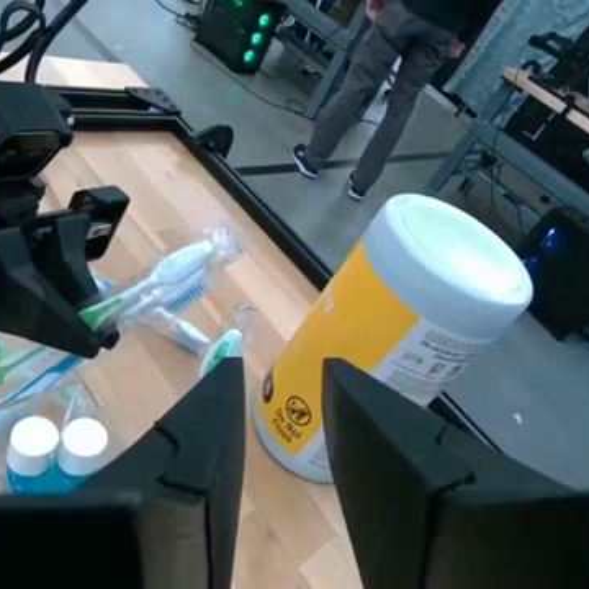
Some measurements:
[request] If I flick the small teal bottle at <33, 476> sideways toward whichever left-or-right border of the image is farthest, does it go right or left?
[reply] right
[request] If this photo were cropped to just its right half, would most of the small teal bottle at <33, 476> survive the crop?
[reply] no
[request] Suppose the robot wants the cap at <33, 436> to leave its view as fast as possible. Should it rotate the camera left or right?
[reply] right
